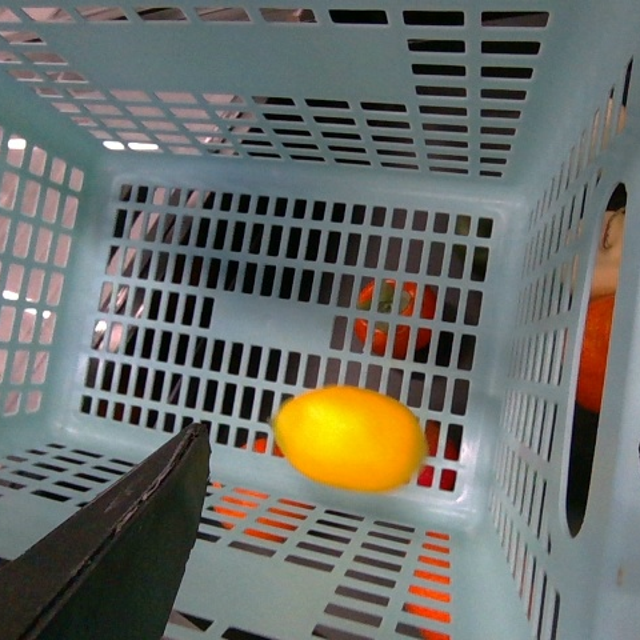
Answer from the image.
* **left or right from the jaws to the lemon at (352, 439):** left
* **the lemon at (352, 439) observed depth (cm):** 28.4
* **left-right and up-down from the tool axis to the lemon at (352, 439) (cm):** 2.2 left and 12.5 down
